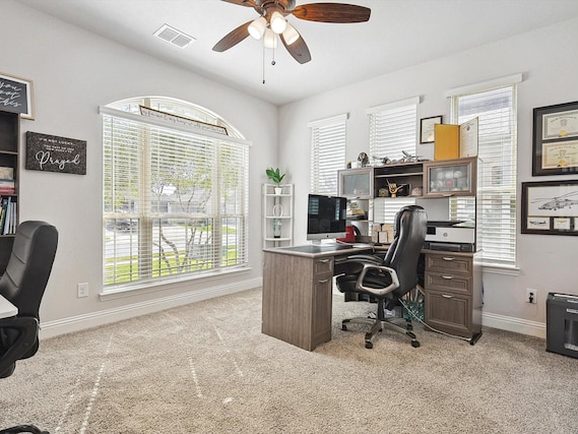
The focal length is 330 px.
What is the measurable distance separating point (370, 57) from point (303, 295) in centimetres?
271

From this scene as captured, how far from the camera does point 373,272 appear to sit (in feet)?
9.63

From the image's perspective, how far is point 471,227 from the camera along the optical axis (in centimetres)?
302

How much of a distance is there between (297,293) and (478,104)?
107 inches

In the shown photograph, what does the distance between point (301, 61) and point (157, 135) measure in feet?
6.42

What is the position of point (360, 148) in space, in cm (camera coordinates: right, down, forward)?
(95, -91, 431)

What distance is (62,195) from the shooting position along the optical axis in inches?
121

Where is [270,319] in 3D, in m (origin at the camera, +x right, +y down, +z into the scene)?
(-0.16, 0.94, 3.00)

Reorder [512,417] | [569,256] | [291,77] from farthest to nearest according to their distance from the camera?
[291,77] → [569,256] → [512,417]

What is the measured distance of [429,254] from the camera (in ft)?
10.1

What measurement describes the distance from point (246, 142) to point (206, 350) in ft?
9.81

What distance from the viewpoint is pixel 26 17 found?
112 inches

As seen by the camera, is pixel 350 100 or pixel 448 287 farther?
pixel 350 100

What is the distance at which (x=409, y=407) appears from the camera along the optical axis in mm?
1873

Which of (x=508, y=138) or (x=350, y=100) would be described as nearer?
(x=508, y=138)

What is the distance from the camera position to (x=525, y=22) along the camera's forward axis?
2.90 meters

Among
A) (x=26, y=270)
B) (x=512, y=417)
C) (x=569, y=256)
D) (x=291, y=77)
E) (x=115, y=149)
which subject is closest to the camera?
(x=26, y=270)

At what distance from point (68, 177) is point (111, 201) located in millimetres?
462

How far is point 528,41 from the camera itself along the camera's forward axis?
120 inches

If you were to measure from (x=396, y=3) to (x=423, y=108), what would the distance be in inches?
53.2

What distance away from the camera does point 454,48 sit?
11.1ft

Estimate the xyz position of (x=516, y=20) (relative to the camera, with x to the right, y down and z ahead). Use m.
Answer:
(2.06, -1.77, 2.87)

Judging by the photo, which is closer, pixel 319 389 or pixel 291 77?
pixel 319 389
